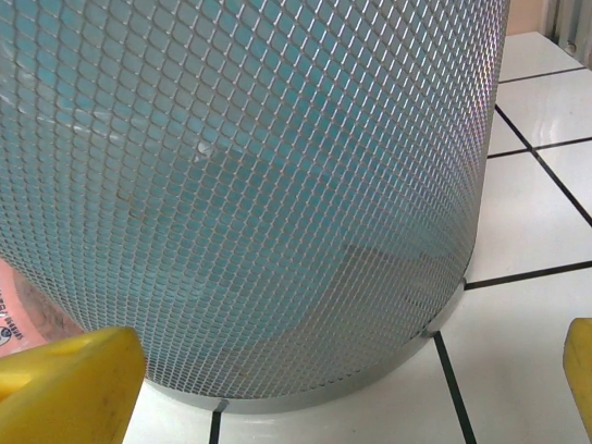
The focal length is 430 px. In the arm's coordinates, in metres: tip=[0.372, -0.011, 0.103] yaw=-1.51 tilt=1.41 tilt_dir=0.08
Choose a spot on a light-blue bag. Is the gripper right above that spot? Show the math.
Light-blue bag: at (244, 150)
Where the gripper would land: below the image
Error right in the image ≈ -0.017 m
Error up in the image ≈ 0.022 m
Image right, in the arm's axes = (cos(yaw), sin(yaw)) = (cos(-1.51), sin(-1.51)) = (0.061, -0.998)
Image up, in the arm's axes = (-sin(yaw), cos(yaw)) = (0.998, 0.061)
Move = error right * image right + error up * image up = -0.017 * (0.061, -0.998) + 0.022 * (0.998, 0.061) = (0.021, 0.018) m
Goal = tip + move = (0.372, -0.011) + (0.021, 0.018) = (0.393, 0.007) m
Length of the move = sqrt(0.021^2 + 0.018^2) = 0.028 m
Lined up (within 0.02 m)? 0.028 >= 0.02, so no
